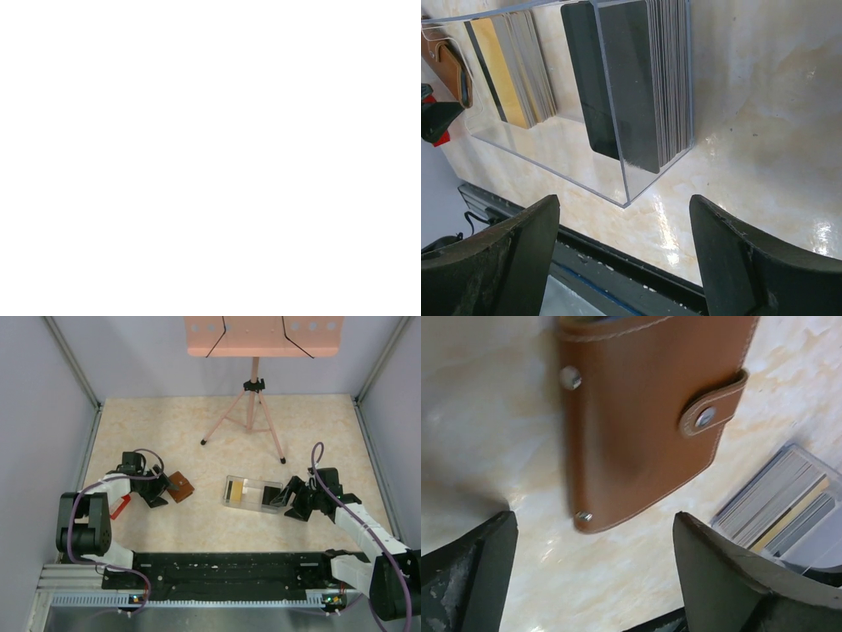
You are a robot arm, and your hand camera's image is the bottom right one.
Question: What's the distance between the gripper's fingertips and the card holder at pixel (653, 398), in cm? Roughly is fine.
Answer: Looks like 6 centimetres.

